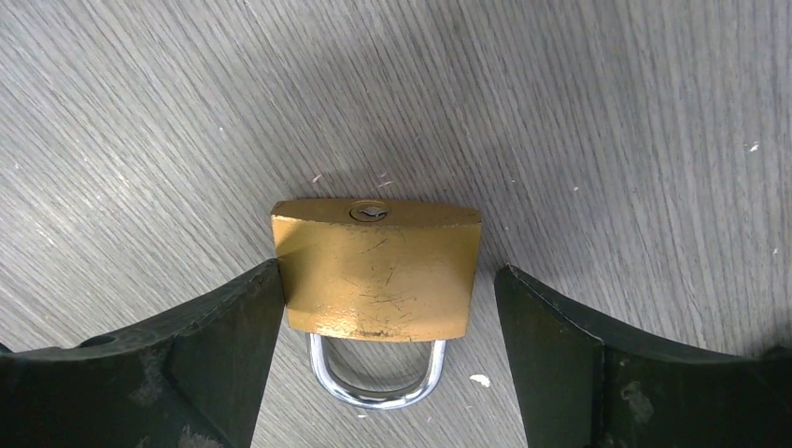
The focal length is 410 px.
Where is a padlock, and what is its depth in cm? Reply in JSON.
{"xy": [377, 257], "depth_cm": 12.6}
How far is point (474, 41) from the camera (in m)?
0.112
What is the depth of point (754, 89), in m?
0.115
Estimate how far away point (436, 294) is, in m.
0.132
